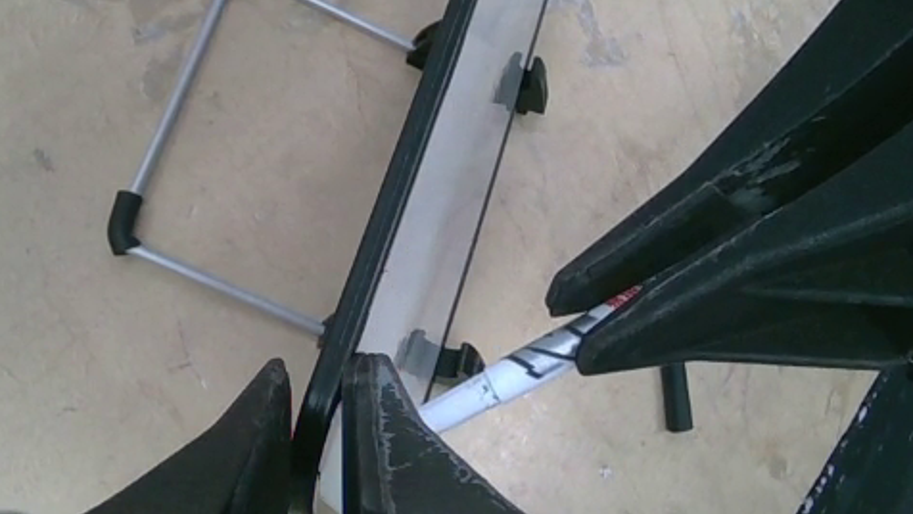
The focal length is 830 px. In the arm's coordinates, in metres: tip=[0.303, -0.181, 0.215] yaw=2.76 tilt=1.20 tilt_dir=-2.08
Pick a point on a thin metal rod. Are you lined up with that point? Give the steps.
Thin metal rod: pixel (144, 254)
Spot straight below the gripper: (188, 450)
Gap right in the image ≈ -0.024 m
Gap up in the image ≈ 0.076 m
Image right, in the arm's axes = (cos(yaw), sin(yaw)) = (cos(2.76), sin(2.76)) = (-0.928, 0.372)
Image up, in the arm's axes = (-sin(yaw), cos(yaw)) = (-0.372, -0.928)
Move = gap right × image right + gap up × image up = -0.024 × (-0.928, 0.372) + 0.076 × (-0.372, -0.928) = (-0.006, -0.079) m
New position = tip + move = (0.303, -0.181) + (-0.006, -0.079) = (0.297, -0.260) m
Length of the move = √((-0.006)² + (-0.079)²) = 0.079 m
Lined up (within 0.02 m)? 0.079 ≥ 0.02, so no
